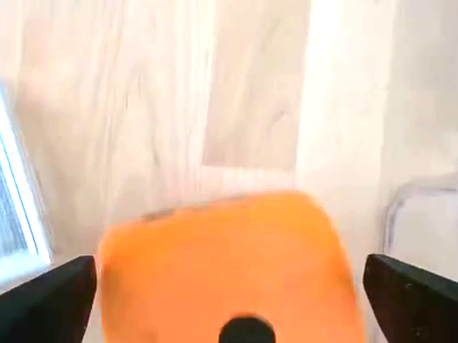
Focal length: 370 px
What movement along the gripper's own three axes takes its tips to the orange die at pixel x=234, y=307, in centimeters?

right 0.2; down 1.2; back 0.3

